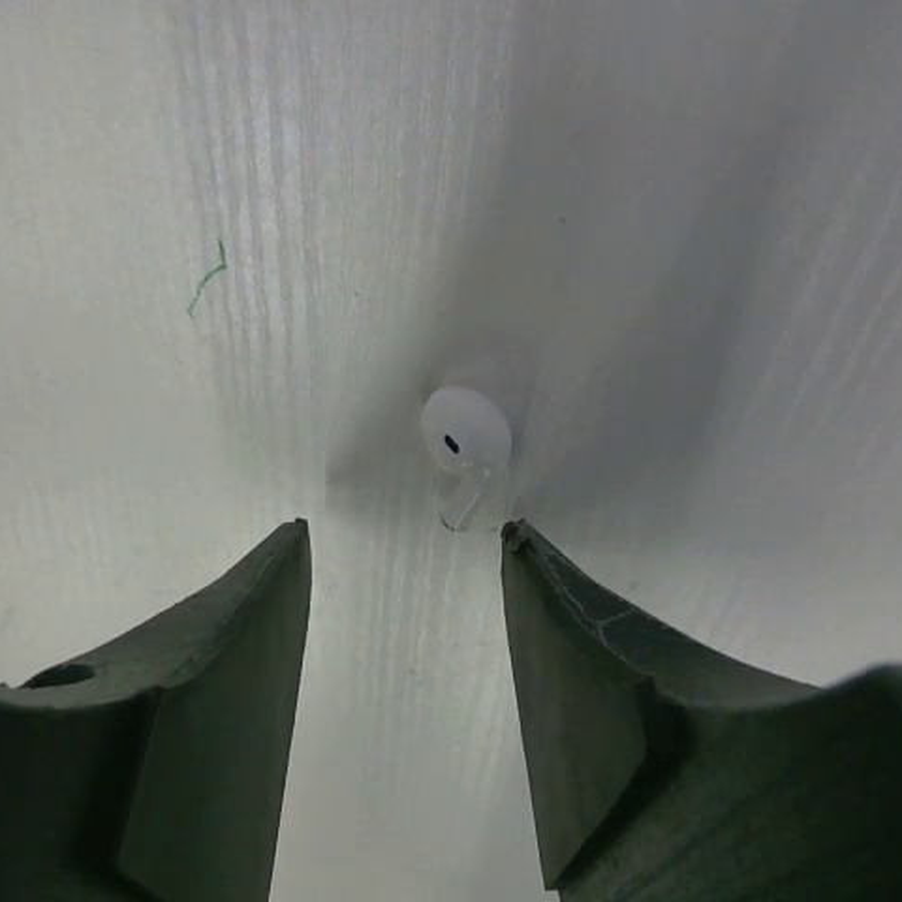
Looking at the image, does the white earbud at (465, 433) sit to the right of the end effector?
Yes.

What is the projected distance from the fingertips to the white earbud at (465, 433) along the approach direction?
The forward offset of the white earbud at (465, 433) from the gripper's fingertips along the approach axis is 11mm.

